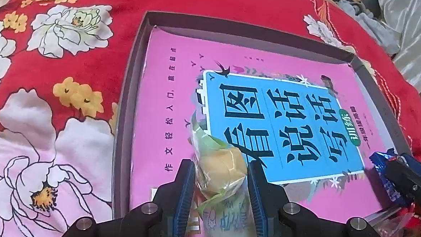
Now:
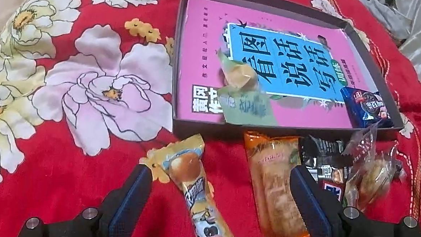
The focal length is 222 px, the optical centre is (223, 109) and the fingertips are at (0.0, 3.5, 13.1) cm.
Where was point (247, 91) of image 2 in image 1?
[233, 196]
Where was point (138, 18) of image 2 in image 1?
[73, 77]
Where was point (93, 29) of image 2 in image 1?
[17, 95]
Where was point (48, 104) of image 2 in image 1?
out of view
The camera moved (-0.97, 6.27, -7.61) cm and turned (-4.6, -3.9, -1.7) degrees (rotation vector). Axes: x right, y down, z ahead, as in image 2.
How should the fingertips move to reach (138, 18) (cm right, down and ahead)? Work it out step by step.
In image 1: (73, 77)
Lens distortion: too large to triangulate
Depth ≈ 22.4 cm
Right of the camera ≈ -9.6 cm
Down from the camera ≈ -10.3 cm
Offset = (right, down, depth) − fingertips = (-9.6, -10.3, 22.4) − (0.0, 3.5, 13.1) = (-9.6, -13.8, 9.3) cm
Between the fingers? no
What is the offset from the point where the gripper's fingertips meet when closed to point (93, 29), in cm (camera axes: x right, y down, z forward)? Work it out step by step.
In image 1: (17, 95)
Lens distortion: too large to triangulate
Depth ≈ 20.4 cm
Right of the camera ≈ -14.4 cm
Down from the camera ≈ -8.9 cm
Offset = (right, down, depth) − fingertips = (-14.4, -8.9, 20.4) − (0.0, 3.5, 13.1) = (-14.4, -12.4, 7.3) cm
Between the fingers? no
